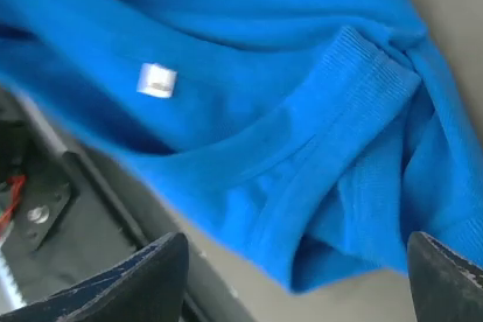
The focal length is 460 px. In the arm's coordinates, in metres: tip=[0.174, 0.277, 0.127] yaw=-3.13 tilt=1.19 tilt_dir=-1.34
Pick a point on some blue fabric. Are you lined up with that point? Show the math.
Blue fabric: pixel (313, 140)
Going straight down, the gripper lands at: (380, 261)
Error right in the image ≈ -0.024 m
Error up in the image ≈ 0.057 m
Image right, in the arm's axes = (cos(yaw), sin(yaw)) = (cos(-3.13), sin(-3.13)) = (-1.000, -0.012)
Image up, in the arm's axes = (-sin(yaw), cos(yaw)) = (0.012, -1.000)
Move = error right × image right + error up × image up = -0.024 × (-1.000, -0.012) + 0.057 × (0.012, -1.000) = (0.025, -0.057) m
Target = tip + move = (0.174, 0.277) + (0.025, -0.057) = (0.199, 0.220) m
Distance to move = √(0.025² + (-0.057)²) = 0.062 m
Lined up (within 0.02 m)? 0.062 ≥ 0.02, so no
